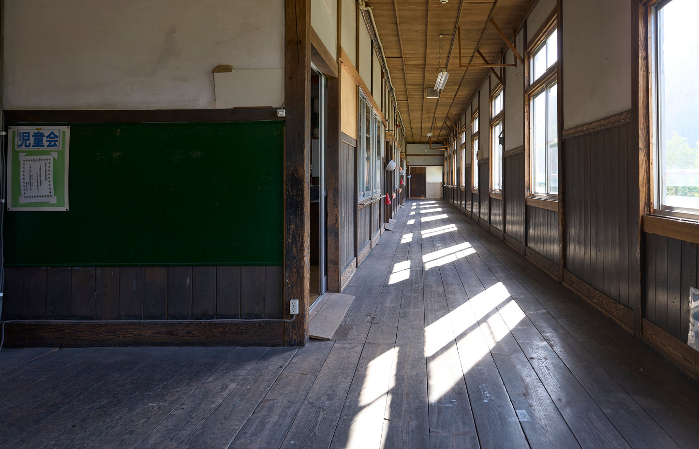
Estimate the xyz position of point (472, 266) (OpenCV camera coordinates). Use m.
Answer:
(1.55, 0.53, 5.86)

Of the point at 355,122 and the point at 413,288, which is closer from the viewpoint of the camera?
the point at 413,288

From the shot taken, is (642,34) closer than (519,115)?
Yes

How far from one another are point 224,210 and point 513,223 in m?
5.71

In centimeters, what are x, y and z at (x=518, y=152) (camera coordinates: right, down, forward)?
(257, -109, 709)

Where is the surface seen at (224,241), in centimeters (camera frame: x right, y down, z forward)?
(-82, 11, 308)

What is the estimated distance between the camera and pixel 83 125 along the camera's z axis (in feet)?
9.90

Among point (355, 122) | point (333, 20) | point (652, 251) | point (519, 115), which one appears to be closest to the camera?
point (652, 251)

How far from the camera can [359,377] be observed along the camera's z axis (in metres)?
2.57

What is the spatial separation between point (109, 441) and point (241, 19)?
96.3 inches

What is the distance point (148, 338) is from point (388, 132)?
884 centimetres

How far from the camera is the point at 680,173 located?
9.21 ft

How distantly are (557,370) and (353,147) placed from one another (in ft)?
11.9

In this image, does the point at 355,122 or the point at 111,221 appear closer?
the point at 111,221

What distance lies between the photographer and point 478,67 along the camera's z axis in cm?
788

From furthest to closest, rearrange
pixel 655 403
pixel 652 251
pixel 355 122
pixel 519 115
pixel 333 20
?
pixel 519 115, pixel 355 122, pixel 333 20, pixel 652 251, pixel 655 403

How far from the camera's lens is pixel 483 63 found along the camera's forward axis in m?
8.57

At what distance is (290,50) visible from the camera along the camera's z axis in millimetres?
2959

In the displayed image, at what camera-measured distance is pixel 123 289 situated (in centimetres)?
307

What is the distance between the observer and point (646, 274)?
3.09m

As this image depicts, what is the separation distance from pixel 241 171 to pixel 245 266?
0.63 metres

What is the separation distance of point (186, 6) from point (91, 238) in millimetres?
1613

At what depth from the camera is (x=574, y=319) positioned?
362 cm
